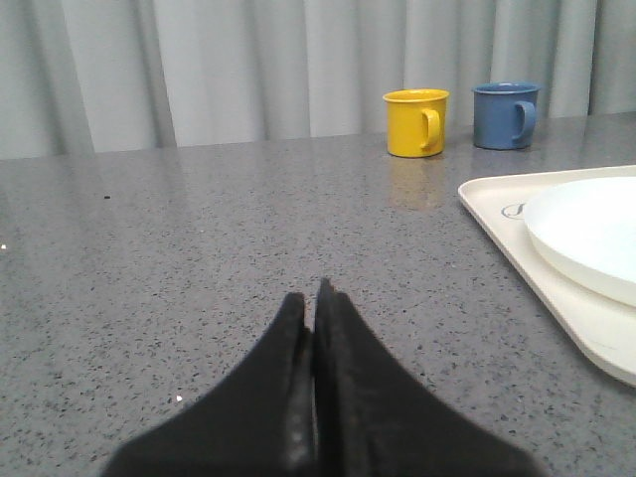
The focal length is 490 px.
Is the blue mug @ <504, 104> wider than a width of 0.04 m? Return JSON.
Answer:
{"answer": true}
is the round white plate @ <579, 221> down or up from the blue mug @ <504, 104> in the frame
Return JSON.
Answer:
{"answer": "down"}
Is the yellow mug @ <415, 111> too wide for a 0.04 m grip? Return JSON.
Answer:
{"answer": true}
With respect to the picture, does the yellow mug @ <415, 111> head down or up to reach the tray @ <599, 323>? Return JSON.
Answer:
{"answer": "down"}
